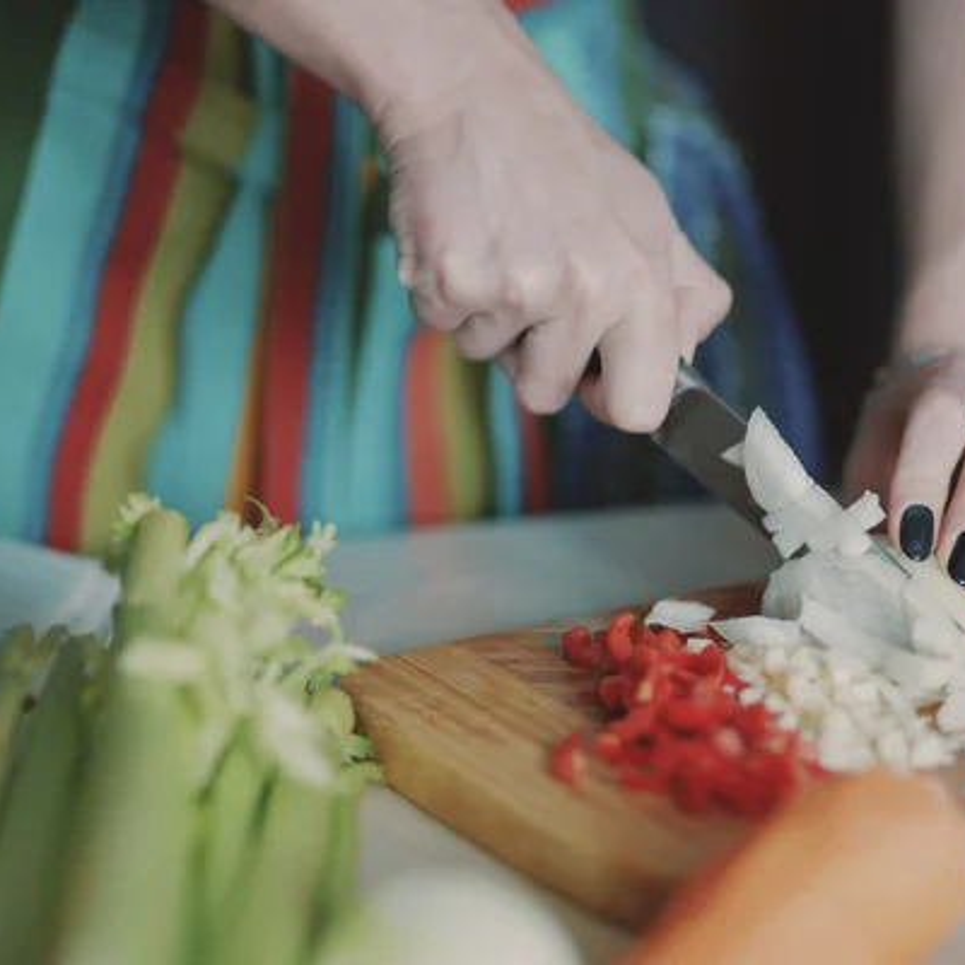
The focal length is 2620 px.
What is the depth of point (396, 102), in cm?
85.4
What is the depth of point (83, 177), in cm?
107.0
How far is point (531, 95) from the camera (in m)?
0.858
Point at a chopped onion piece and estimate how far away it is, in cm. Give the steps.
Pixel: (770, 466)
Edges: (753, 411), (785, 505)
Size in the image = √((785 - 753)² + (505 - 411)²) = 99 px
Actual size ≈ 3.5 cm
Distance from the camera = focal length × actual size / size in the image = 2620 × 3.5 / 99 = 92.6 cm
